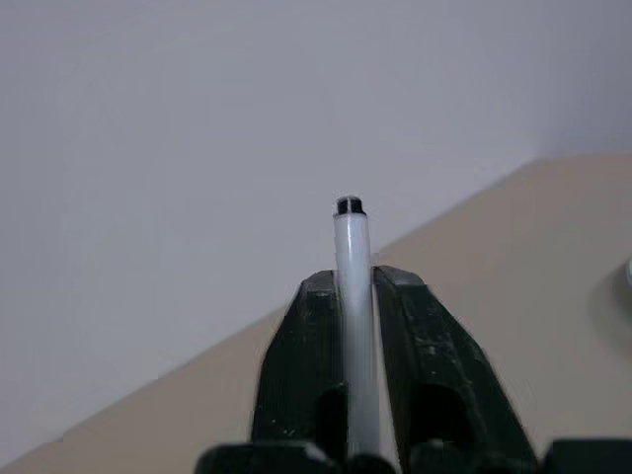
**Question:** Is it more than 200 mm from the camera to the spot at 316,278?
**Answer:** No

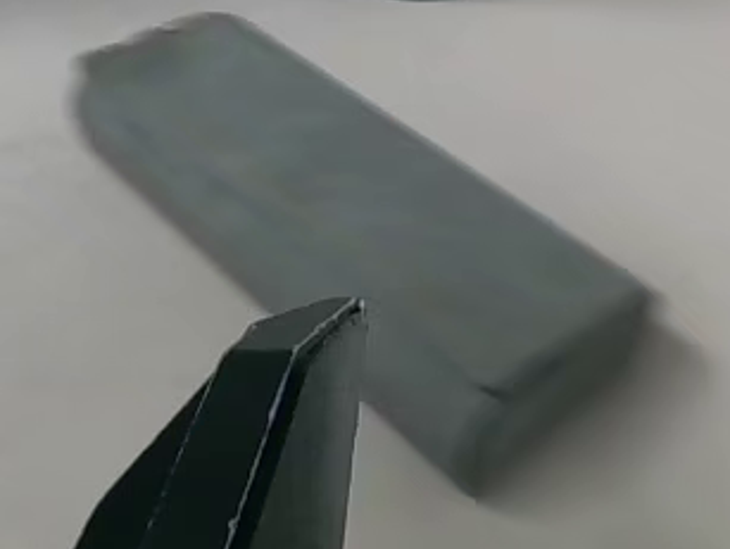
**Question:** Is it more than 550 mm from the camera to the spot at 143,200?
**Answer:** No

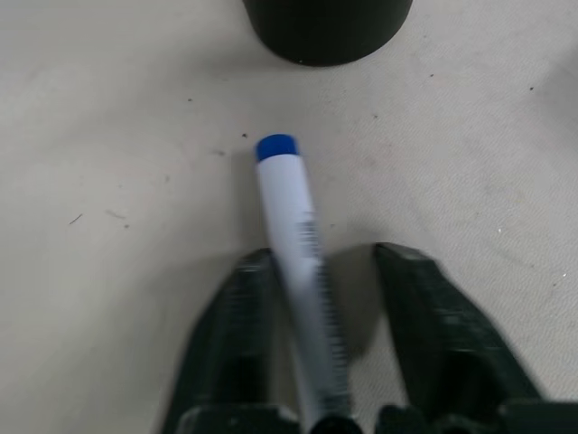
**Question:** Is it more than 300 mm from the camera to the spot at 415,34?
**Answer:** No

